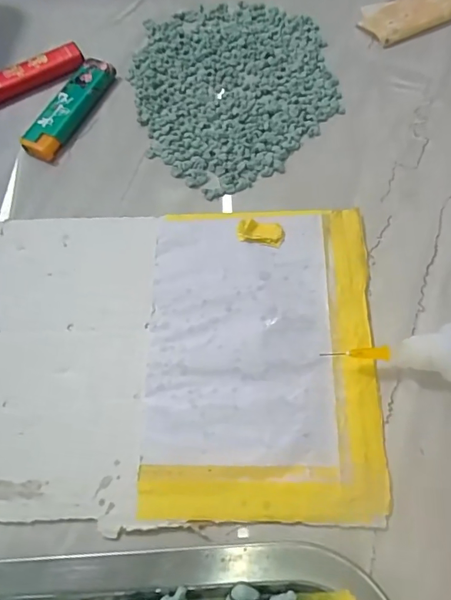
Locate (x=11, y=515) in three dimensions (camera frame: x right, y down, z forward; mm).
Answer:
(-93, 94, 201)

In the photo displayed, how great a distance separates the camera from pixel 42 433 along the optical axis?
21.3 cm

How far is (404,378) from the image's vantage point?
21.5 centimetres

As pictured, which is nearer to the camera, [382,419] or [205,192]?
[382,419]

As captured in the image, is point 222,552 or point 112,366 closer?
point 222,552

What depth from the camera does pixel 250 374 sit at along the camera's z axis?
0.22 metres

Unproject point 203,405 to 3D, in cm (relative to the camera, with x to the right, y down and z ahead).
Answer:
(-1.0, 4.9, 21.2)

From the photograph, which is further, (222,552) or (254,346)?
(254,346)

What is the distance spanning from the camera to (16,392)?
0.22 meters

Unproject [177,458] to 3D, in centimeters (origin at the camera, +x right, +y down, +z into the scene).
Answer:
(-2.1, 7.0, 20.3)

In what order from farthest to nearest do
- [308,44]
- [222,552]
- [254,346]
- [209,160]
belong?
[308,44]
[209,160]
[254,346]
[222,552]

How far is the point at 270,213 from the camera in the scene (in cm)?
25.1

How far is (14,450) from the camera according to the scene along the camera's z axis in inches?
8.32

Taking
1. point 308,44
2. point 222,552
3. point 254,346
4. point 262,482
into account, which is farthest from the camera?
point 308,44

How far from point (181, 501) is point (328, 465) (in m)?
0.07

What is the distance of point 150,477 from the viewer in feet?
0.66

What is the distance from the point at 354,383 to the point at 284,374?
0.107 ft

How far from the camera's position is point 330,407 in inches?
8.22

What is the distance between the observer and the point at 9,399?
0.726ft

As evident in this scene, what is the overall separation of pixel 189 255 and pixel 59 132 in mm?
120

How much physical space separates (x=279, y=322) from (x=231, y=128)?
5.09 inches

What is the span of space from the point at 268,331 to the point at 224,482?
71 millimetres

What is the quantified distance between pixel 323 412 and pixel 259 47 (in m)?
0.24
